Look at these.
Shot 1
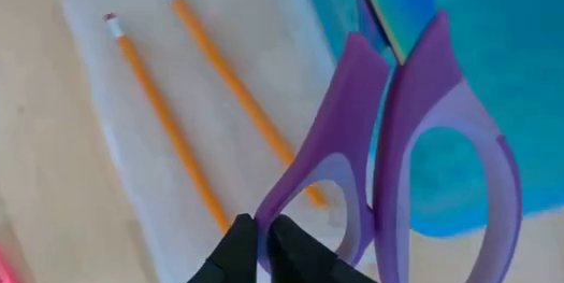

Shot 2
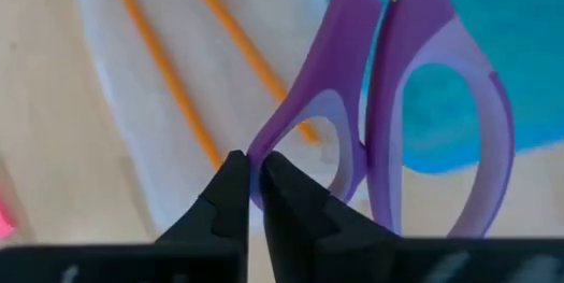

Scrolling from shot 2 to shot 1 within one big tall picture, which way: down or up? Up.
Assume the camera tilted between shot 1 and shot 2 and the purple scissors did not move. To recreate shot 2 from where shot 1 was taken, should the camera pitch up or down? Down.
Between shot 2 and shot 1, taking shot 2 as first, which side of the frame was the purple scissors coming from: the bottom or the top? The top.
